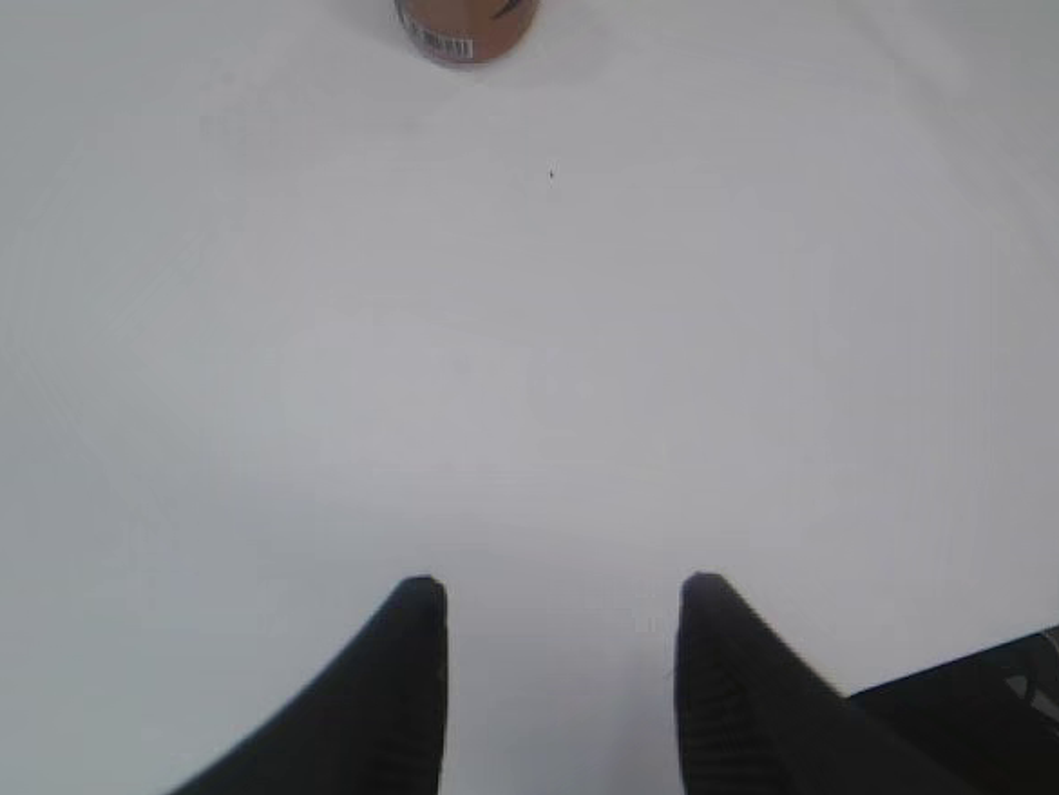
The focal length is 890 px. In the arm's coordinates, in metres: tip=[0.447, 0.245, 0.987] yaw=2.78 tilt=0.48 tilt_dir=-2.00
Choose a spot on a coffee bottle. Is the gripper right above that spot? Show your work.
Coffee bottle: pixel (457, 31)
Where the gripper would land: (534, 552)
Error right in the image ~ -0.032 m
Error up in the image ~ 0.189 m
Image right, in the arm's axes = (cos(yaw), sin(yaw)) = (cos(2.78), sin(2.78)) = (-0.935, 0.354)
Image up, in the arm's axes = (-sin(yaw), cos(yaw)) = (-0.354, -0.935)
Move = error right * image right + error up * image up = -0.032 * (-0.935, 0.354) + 0.189 * (-0.354, -0.935) = (-0.037, -0.188) m
Goal = tip + move = (0.447, 0.245) + (-0.037, -0.188) = (0.410, 0.057) m
Length of the move = sqrt((-0.037)**2 + (-0.188)**2) = 0.192 m
Lined up (within 0.02 m)? 0.192 >= 0.02, so no
